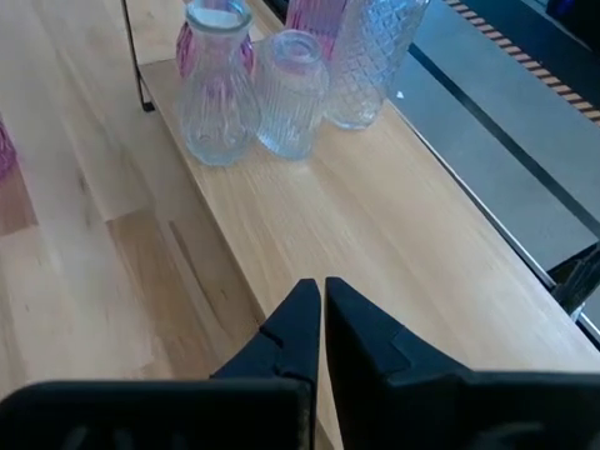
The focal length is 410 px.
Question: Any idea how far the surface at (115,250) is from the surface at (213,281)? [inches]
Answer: ~3.1 in

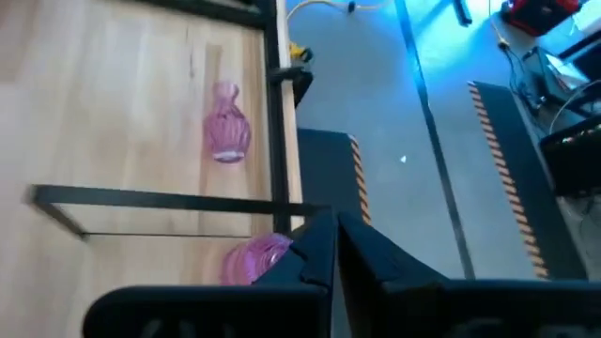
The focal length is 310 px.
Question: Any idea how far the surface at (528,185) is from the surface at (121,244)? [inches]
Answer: ~96.5 in

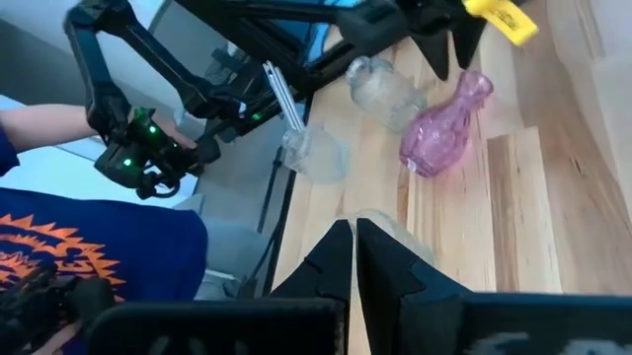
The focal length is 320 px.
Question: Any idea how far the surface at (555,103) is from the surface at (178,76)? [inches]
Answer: ~25.6 in

